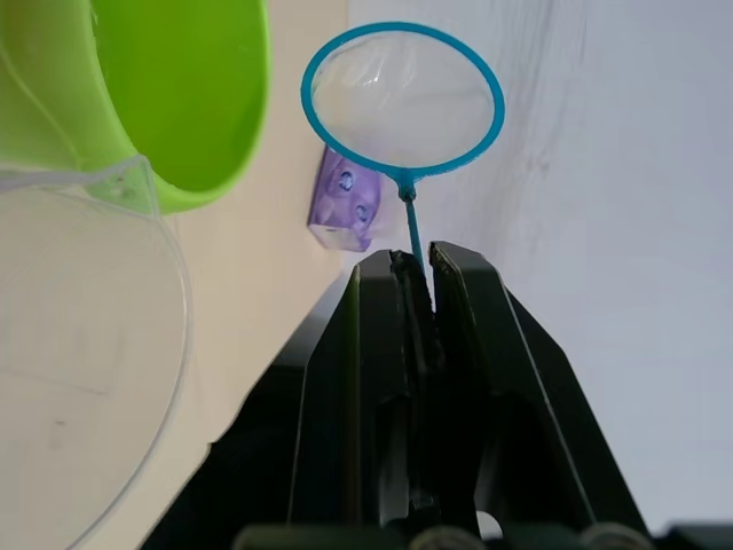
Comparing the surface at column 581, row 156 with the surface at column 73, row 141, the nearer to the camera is the surface at column 73, row 141.
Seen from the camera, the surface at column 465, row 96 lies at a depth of 17.5 centimetres.
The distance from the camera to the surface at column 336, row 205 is 52.8 centimetres.
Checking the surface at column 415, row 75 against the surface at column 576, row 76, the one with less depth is the surface at column 415, row 75.
